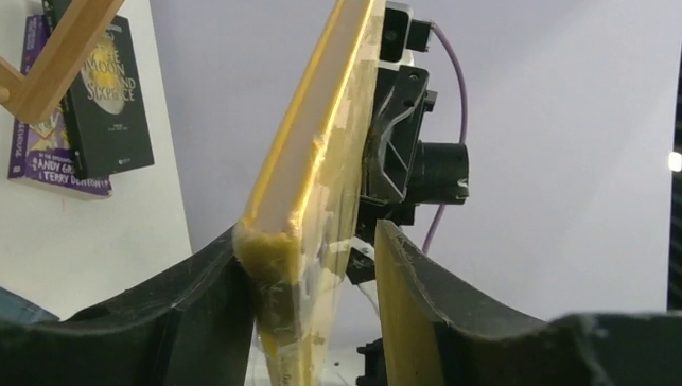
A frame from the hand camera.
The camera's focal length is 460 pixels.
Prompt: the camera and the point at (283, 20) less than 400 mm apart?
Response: No

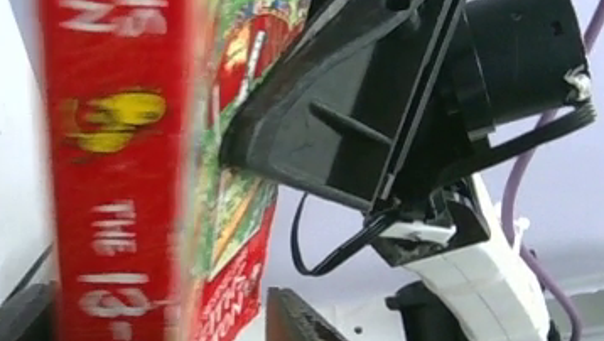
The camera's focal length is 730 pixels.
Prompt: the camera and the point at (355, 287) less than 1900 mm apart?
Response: Yes

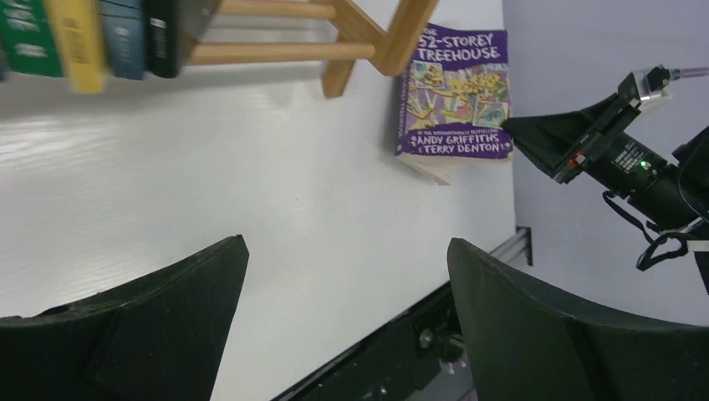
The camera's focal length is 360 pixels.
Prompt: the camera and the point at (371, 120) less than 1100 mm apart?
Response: Yes

